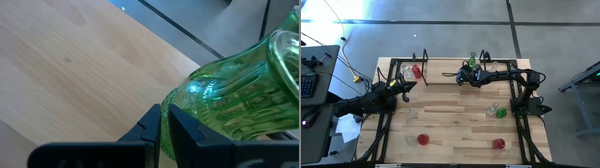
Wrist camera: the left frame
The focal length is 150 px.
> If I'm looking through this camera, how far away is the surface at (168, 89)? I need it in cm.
19.6
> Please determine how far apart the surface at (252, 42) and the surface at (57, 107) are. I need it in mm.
2586
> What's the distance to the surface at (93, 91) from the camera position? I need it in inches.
6.4
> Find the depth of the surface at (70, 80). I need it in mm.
160
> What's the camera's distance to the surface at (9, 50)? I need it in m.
0.154
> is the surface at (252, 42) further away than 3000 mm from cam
nope
